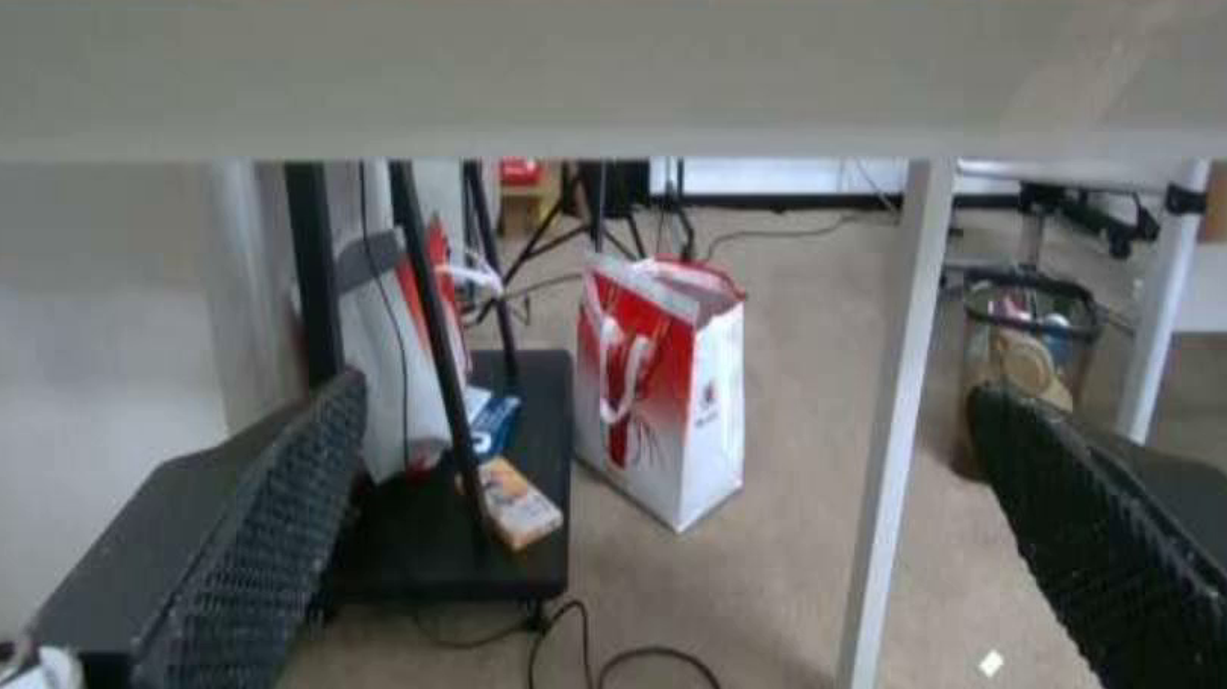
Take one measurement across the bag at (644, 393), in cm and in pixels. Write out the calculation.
Real span ≈ 32.2 cm
Edge pixels: (574, 393), (743, 393)
Span in pixels = 743 - 574 = 169 px
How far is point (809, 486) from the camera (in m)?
1.432
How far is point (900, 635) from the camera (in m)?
1.109
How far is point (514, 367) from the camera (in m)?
1.570
